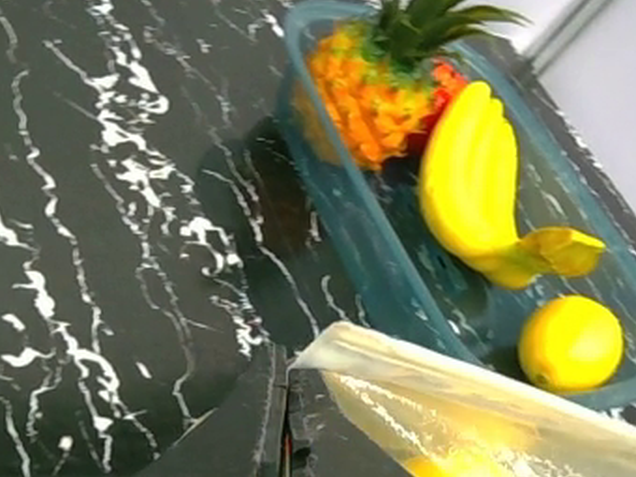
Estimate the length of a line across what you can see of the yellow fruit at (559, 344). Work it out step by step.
True span ≈ 7.4 cm
Edges: (519, 344), (621, 344)
Apparent span = 621 - 519 = 102 px
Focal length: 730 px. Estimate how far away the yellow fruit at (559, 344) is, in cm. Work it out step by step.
Depth = focal length * true span / apparent span = 730 * 7.4 / 102 = 53.0 cm
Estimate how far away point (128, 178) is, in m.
0.46
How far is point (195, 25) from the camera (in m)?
0.60
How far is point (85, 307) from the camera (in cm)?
38.9
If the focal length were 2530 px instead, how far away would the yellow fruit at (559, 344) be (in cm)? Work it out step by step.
Depth = focal length * true span / apparent span = 2530 * 7.4 / 102 = 183.5 cm
